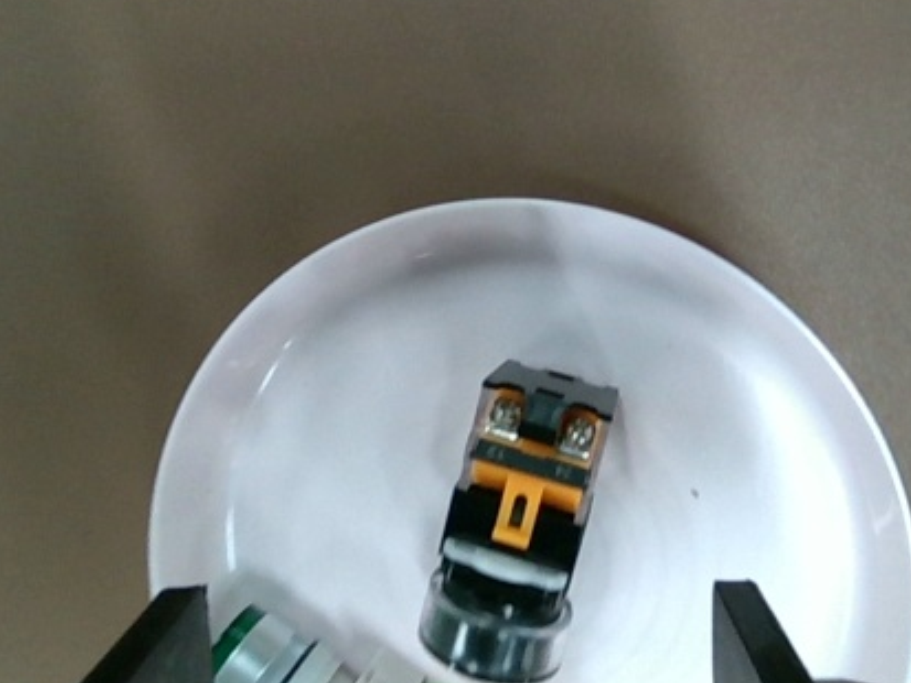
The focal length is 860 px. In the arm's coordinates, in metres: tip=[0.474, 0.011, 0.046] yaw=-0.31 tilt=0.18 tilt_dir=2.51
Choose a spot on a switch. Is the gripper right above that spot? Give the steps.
Switch: pixel (523, 516)
Where the gripper would land: (476, 569)
Gap right in the image ~ 0.010 m
Gap up in the image ~ 0.012 m
Image right, in the arm's axes = (cos(yaw), sin(yaw)) = (cos(-0.31), sin(-0.31)) = (0.952, -0.305)
Image up, in the arm's axes = (-sin(yaw), cos(yaw)) = (0.305, 0.952)
Move = gap right * image right + gap up * image up = 0.010 * (0.952, -0.305) + 0.012 * (0.305, 0.952) = (0.013, 0.008) m
New position = tip + move = (0.474, 0.011) + (0.013, 0.008) = (0.487, 0.019) m
Length of the move = sqrt(0.013**2 + 0.008**2) = 0.015 m
Lined up (within 0.02 m)? 0.015 < 0.02, so yes
